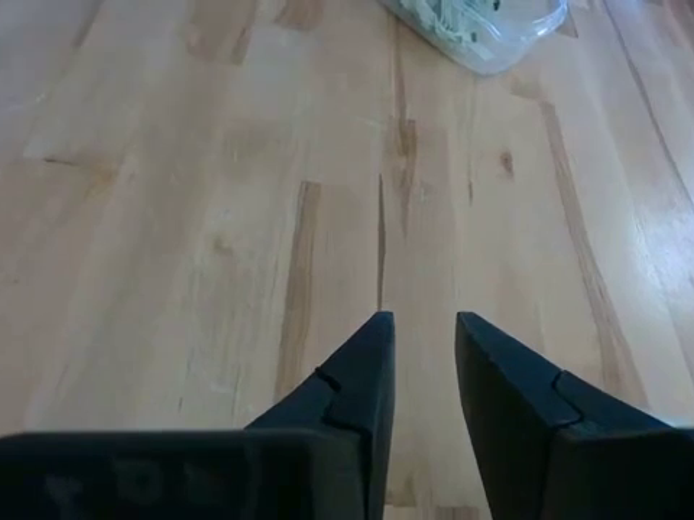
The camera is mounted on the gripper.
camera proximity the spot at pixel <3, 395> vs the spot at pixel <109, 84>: the spot at pixel <3, 395>
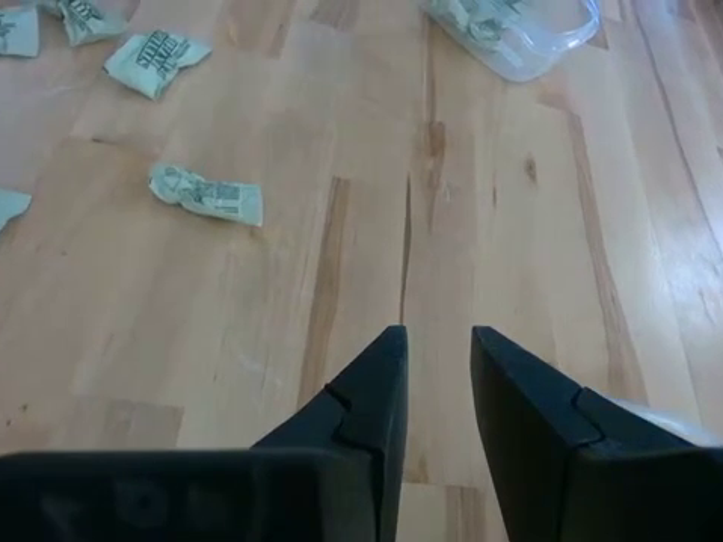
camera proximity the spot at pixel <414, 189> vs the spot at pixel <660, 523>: the spot at pixel <660, 523>
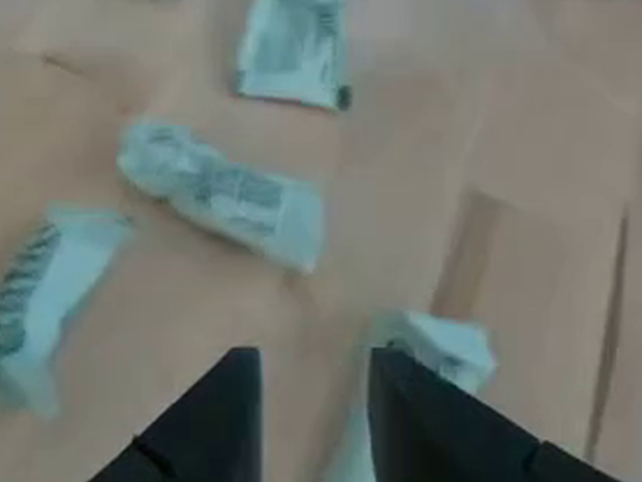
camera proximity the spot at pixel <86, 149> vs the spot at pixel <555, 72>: the spot at pixel <86, 149>
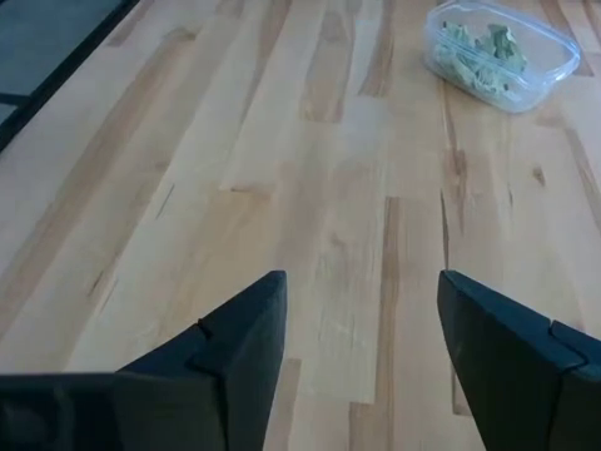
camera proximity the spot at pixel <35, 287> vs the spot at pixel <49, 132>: the spot at pixel <35, 287>
